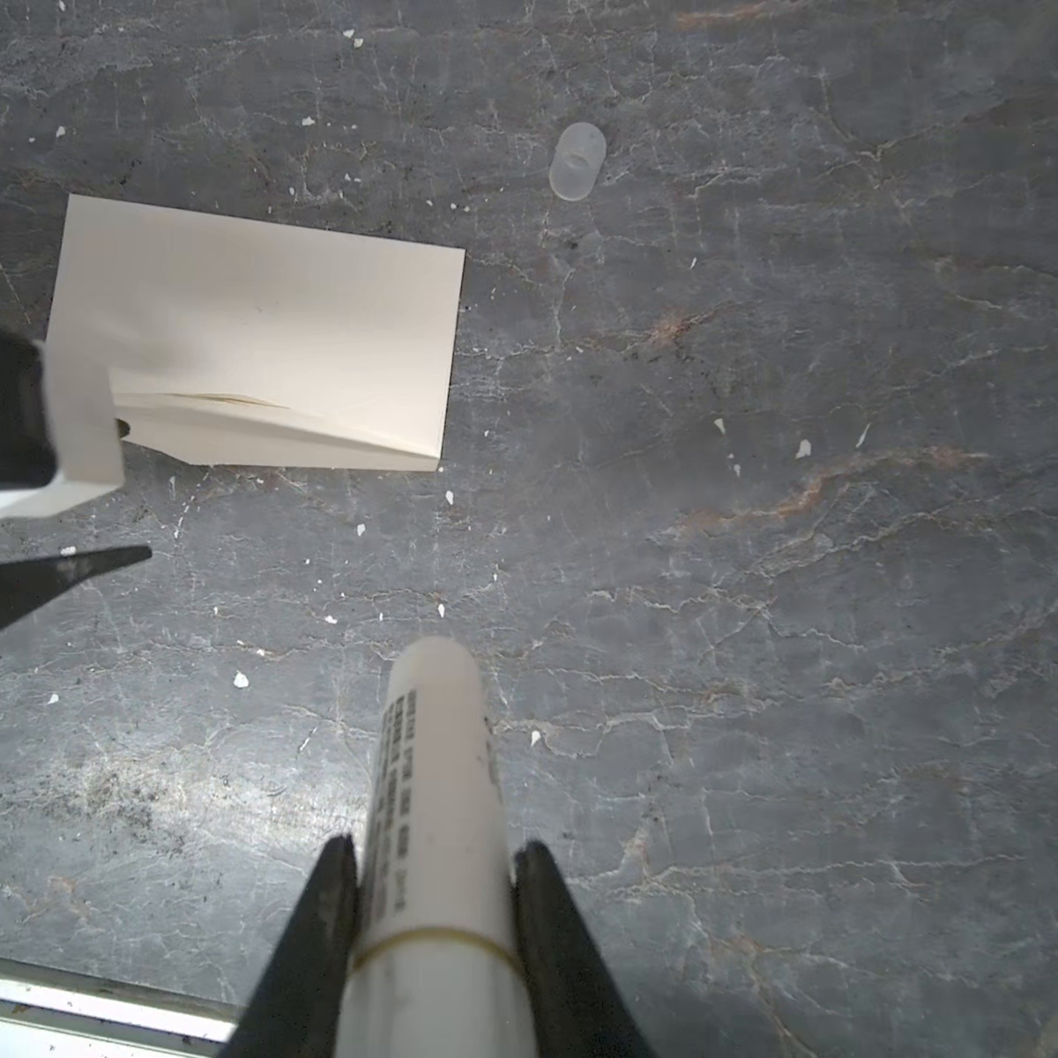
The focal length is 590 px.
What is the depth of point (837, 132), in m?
0.33
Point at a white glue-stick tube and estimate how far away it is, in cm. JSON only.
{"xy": [435, 994], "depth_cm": 6.3}
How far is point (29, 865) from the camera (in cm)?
30.5
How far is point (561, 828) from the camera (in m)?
0.31
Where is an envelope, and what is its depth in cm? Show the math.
Position in the image: (271, 339)
Opposite edges: (50, 317), (449, 373)
Size in pixels = sqrt((449 - 50)**2 + (373 - 317)**2) = 403 px
True size ~ 21.9 cm
Depth = focal length * true size / size in pixels = 590 * 21.9 / 403 = 32.1 cm
